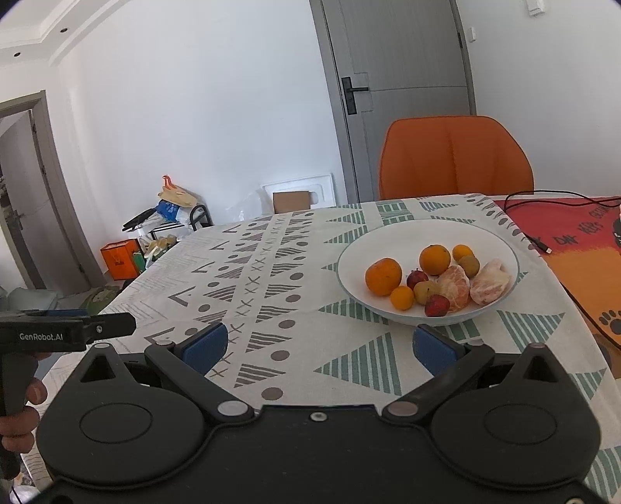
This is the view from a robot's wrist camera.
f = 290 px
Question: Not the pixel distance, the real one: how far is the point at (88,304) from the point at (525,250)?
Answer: 2.92 meters.

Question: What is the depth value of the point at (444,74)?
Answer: 1.35 meters.

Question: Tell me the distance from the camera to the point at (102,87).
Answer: 1.55 meters.

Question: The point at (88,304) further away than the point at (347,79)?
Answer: Yes.

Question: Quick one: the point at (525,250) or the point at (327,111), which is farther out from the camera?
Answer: The point at (327,111).

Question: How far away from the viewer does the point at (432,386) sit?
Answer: 0.06 meters.

